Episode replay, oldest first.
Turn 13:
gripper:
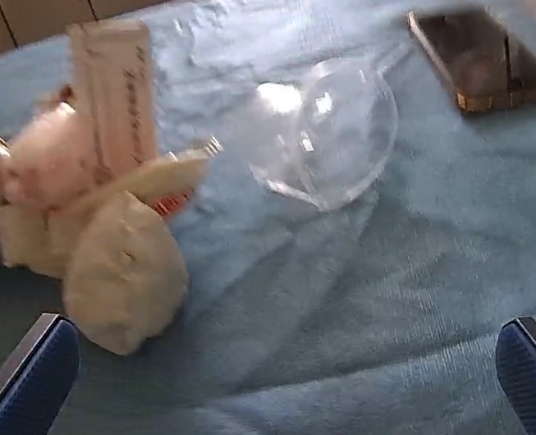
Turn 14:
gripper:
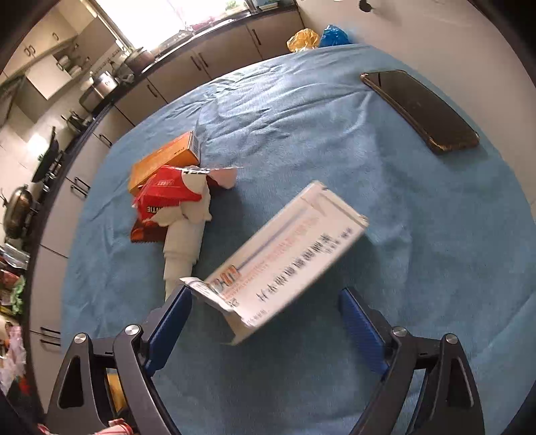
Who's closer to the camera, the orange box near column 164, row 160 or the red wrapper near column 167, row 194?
the red wrapper
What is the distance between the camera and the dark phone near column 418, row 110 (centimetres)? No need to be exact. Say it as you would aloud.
fourteen centimetres
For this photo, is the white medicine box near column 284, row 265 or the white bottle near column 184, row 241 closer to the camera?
the white medicine box
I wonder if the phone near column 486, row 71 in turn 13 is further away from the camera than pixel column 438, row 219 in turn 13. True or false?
true
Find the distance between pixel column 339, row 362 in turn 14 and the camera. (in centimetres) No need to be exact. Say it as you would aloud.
ten centimetres
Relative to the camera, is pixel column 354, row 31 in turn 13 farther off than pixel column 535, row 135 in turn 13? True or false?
true
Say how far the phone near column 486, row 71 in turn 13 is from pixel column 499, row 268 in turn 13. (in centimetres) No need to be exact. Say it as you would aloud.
eighteen centimetres
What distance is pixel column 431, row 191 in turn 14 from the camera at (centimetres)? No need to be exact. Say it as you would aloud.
twelve centimetres
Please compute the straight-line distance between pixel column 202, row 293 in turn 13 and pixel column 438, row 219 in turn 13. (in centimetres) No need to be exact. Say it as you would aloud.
thirteen centimetres
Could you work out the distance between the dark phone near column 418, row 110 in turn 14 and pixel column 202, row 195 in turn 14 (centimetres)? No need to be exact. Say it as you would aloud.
twenty-three centimetres
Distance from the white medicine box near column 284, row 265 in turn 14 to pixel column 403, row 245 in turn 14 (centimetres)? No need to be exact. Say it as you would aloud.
eight centimetres
